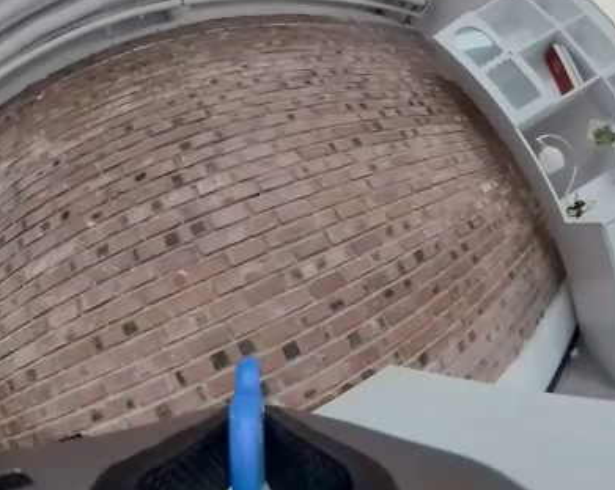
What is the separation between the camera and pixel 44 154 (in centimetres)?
54.4

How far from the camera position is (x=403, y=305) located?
0.751m

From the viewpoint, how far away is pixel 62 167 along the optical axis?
0.552m

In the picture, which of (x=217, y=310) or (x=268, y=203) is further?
(x=268, y=203)

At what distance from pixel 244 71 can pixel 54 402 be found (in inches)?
55.10

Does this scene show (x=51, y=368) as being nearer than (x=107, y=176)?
Yes

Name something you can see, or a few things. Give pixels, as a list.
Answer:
- blue handle (243, 456)

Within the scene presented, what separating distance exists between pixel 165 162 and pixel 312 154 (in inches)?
19.27

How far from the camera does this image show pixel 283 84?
37.81 inches

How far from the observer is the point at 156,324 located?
50.0 cm

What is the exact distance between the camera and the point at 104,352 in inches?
16.81

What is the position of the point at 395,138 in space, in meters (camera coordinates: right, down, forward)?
(0.388, -0.460, 1.031)

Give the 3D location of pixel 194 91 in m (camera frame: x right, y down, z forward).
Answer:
(-0.405, -0.625, 0.815)

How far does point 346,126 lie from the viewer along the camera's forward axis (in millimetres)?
959

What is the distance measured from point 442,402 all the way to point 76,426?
88.5 cm

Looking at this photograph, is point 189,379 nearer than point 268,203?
Yes

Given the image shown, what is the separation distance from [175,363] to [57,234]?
55.0 cm

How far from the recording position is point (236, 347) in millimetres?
547
